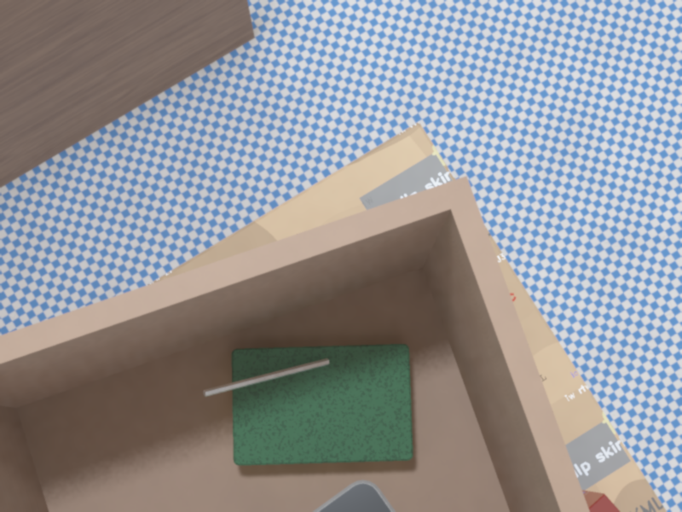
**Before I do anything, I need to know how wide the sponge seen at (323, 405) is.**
Close to 0.071 m.

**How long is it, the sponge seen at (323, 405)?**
Best guess, 0.110 m.

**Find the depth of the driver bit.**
Its depth is about 0.824 m.

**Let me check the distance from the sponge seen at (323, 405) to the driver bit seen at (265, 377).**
Roughly 0.043 m.

